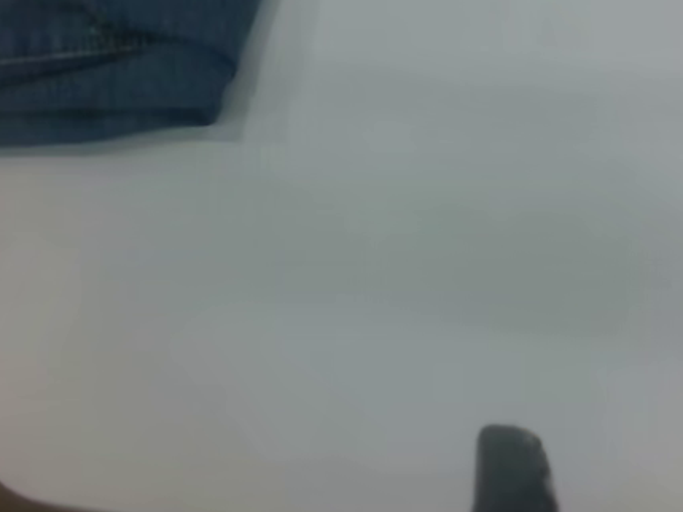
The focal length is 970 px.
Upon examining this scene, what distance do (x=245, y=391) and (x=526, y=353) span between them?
0.382ft

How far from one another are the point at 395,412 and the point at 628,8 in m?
0.219

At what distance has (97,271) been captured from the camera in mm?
436

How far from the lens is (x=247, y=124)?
0.454m

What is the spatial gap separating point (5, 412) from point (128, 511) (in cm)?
7.1

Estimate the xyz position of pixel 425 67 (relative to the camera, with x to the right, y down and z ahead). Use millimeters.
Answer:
(40, -89, 452)

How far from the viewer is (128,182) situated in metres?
0.451

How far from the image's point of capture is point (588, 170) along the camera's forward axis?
1.378 feet

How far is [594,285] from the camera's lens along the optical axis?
0.400m

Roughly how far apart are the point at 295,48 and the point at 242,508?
215 millimetres

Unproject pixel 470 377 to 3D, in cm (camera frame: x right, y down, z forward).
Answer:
(5.2, 5.0, 39.3)

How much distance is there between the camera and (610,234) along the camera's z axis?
1.338 ft

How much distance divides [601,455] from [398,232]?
125 mm

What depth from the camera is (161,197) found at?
446 millimetres

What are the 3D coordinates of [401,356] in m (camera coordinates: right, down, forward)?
(0.025, 0.042, 0.401)

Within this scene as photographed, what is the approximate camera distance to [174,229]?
43.9 cm

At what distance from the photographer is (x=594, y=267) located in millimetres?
403

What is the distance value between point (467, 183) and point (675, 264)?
9.4 cm
